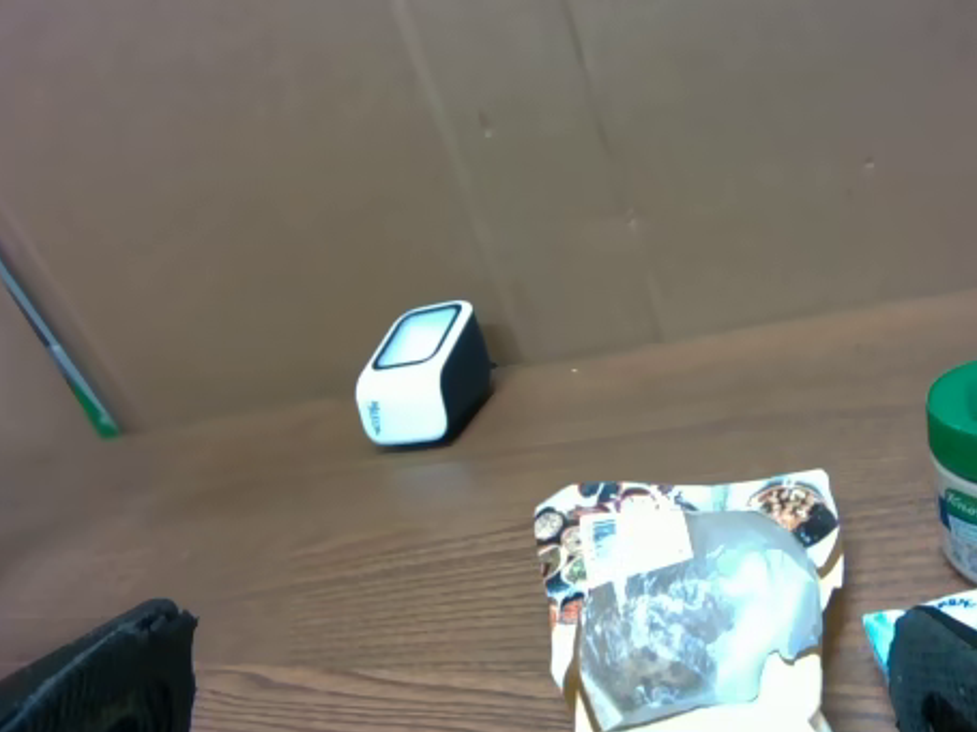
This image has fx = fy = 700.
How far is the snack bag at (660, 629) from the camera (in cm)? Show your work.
Physical span ≈ 11.5 cm
Edge pixels: (552, 636), (822, 621)
Span in pixels = sqrt((822 - 552)^2 + (636 - 621)^2) = 270 px
Distance = focal length * physical span / span in pixels = 700 * 11.5 / 270 = 29.8 cm
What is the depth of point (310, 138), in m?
0.666
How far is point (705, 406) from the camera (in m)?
0.516
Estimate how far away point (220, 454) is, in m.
0.756
